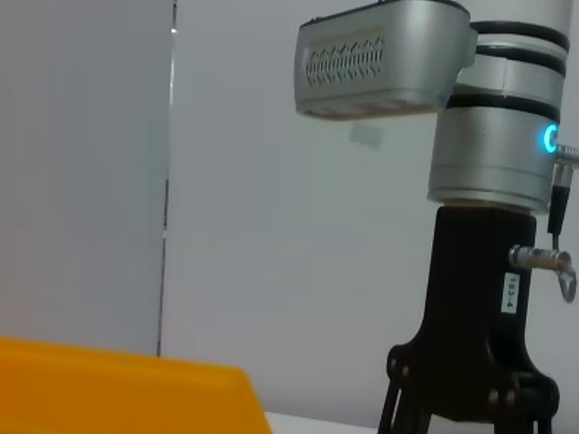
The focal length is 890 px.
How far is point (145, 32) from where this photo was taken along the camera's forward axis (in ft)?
2.709

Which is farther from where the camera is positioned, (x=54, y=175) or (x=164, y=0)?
(x=164, y=0)

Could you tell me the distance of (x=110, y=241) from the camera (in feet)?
2.603

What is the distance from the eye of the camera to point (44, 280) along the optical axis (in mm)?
704

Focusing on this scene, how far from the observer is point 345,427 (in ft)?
2.622

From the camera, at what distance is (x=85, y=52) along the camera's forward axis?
0.734 metres

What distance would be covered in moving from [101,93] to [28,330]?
209 millimetres

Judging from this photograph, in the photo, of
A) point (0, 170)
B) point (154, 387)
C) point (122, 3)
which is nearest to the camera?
point (154, 387)

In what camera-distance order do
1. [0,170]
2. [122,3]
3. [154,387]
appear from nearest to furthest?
[154,387], [0,170], [122,3]

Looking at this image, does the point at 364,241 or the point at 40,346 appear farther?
the point at 364,241

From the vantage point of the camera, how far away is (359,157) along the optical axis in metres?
0.830

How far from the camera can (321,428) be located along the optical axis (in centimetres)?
79.2

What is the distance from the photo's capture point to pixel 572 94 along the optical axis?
2.557ft

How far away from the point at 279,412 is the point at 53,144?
33.5 cm

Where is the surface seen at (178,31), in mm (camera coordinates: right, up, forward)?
(-109, 182, 869)

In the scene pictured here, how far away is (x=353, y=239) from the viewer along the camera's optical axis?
83.3 centimetres

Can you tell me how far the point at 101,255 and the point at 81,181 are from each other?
2.97 inches

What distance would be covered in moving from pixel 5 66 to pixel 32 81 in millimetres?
34

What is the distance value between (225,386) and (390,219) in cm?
37.3

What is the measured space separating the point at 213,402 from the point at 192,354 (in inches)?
15.68

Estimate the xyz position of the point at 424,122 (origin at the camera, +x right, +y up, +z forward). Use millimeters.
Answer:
(123, 87, 812)

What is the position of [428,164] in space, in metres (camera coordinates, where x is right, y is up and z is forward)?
(0.127, 0.048, 0.812)

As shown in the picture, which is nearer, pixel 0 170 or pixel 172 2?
pixel 0 170
